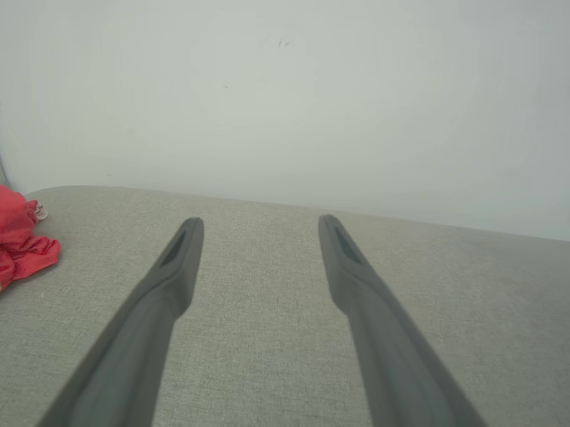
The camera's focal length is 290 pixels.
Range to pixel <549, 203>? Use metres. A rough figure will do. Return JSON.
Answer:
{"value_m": 0.69}
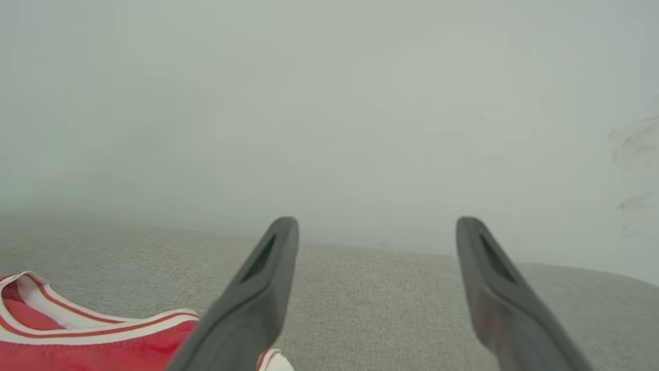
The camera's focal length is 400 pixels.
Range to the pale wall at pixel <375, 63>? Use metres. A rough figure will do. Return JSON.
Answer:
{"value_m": 0.52}
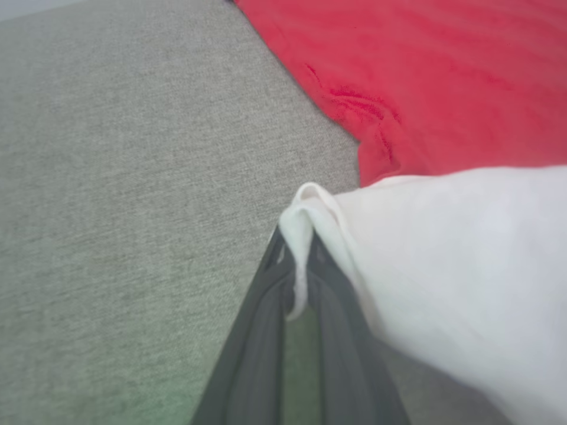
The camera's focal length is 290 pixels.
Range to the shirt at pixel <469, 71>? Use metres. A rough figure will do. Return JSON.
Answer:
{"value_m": 0.15}
